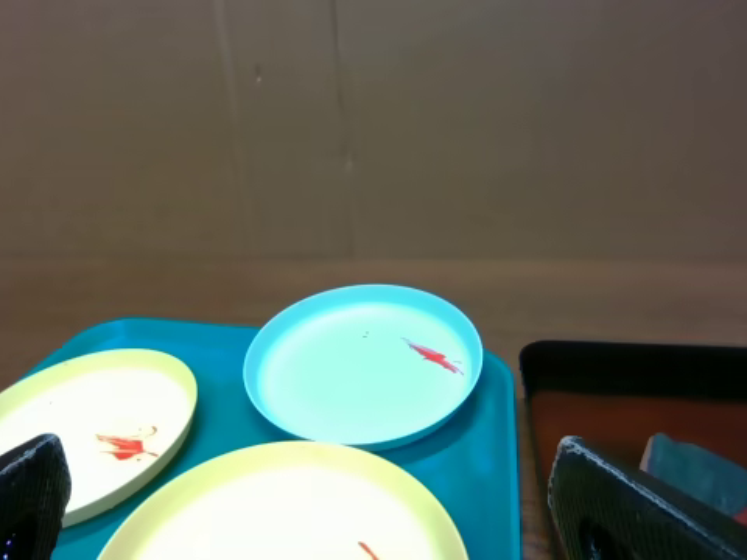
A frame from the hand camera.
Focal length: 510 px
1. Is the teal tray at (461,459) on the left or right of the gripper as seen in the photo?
Easy: right.
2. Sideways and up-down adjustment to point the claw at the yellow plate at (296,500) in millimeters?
7 mm to the left and 176 mm down in the end effector's frame.
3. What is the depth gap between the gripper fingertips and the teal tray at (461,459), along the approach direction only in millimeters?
176 mm more.
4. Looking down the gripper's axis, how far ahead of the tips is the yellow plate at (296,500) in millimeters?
Approx. 148 mm.
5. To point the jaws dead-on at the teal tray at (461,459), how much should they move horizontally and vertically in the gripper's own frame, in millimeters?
To line the gripper up with the teal tray at (461,459) in its own frame, it should move 99 mm to the right and 170 mm down.
